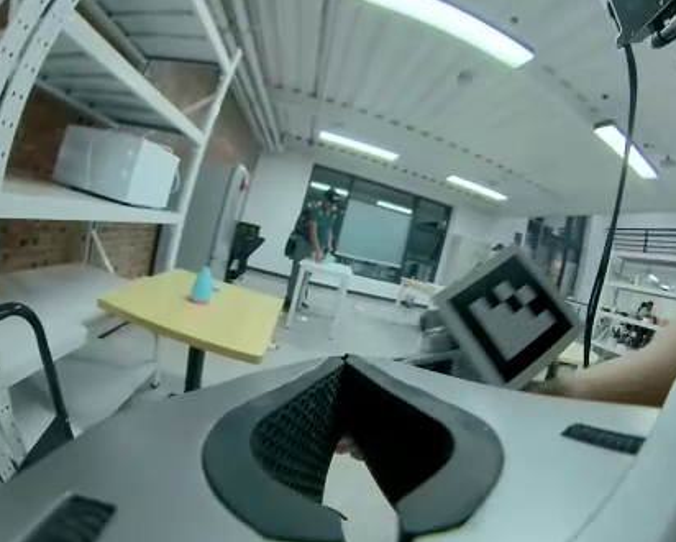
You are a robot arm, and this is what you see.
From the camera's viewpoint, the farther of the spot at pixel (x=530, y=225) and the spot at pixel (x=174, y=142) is the spot at pixel (x=530, y=225).
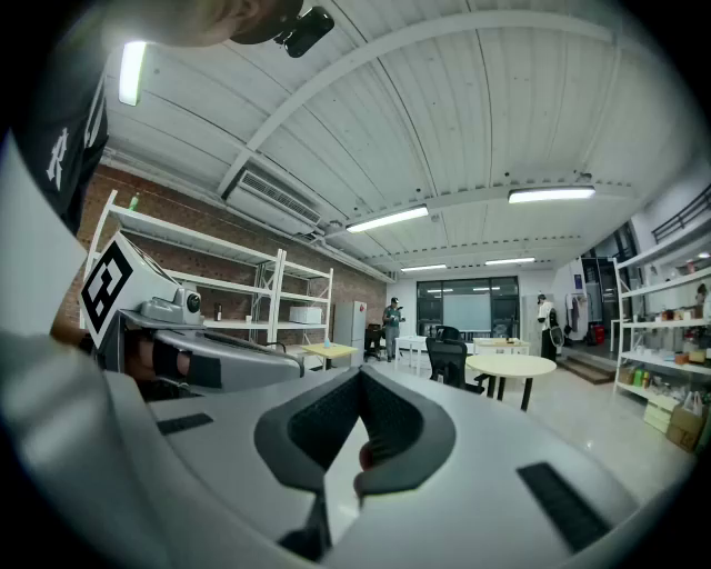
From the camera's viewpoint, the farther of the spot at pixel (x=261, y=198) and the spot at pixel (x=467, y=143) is the spot at pixel (x=261, y=198).
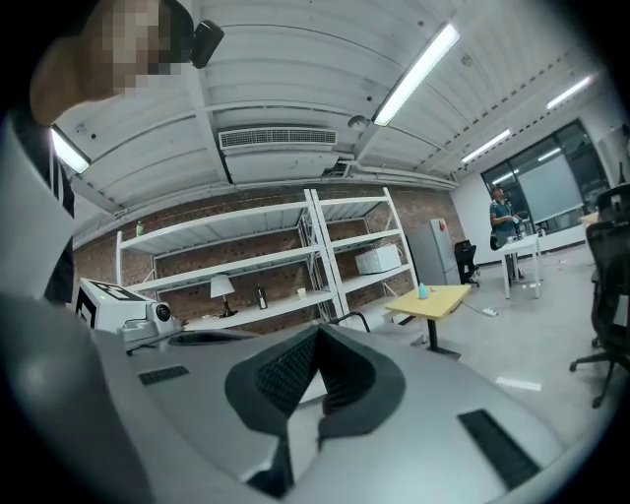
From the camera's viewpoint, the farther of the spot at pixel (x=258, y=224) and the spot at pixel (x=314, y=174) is the spot at pixel (x=314, y=174).
